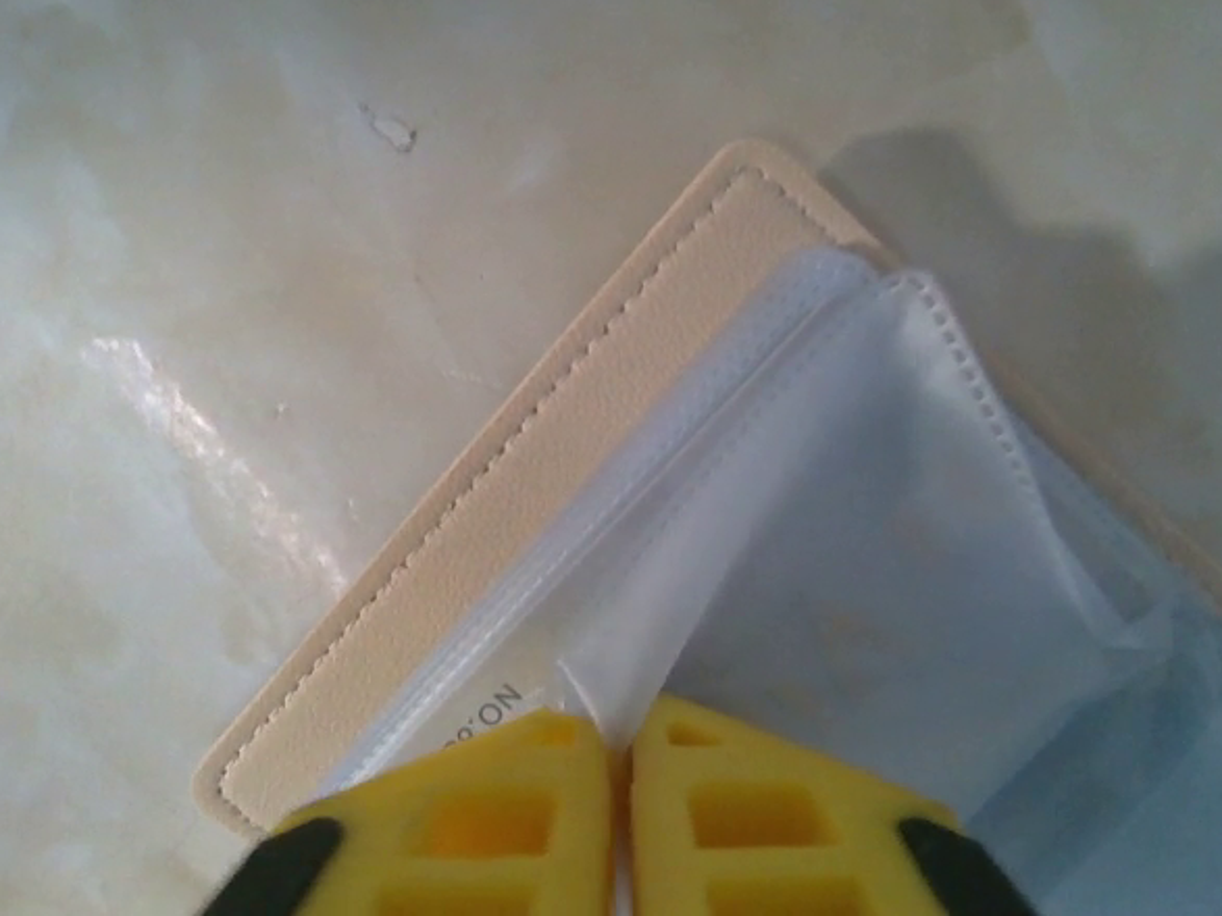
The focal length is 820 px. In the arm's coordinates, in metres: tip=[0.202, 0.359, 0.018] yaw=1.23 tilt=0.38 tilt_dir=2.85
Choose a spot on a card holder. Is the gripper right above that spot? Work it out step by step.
Card holder: pixel (554, 469)
Where the gripper would land: (622, 698)
Error right in the image: about -0.008 m
Error up in the image: about 0.029 m
Image right, in the arm's axes = (cos(yaw), sin(yaw)) = (cos(1.23), sin(1.23)) = (0.334, 0.942)
Image up, in the arm's axes = (-sin(yaw), cos(yaw)) = (-0.942, 0.334)
Move = error right * image right + error up * image up = -0.008 * (0.334, 0.942) + 0.029 * (-0.942, 0.334) = (-0.030, 0.002) m
New position = tip + move = (0.202, 0.359) + (-0.030, 0.002) = (0.172, 0.361) m
Length of the move = sqrt((-0.030)^2 + 0.002^2) = 0.030 m
Lined up (within 0.02 m)? 0.030 >= 0.02, so no
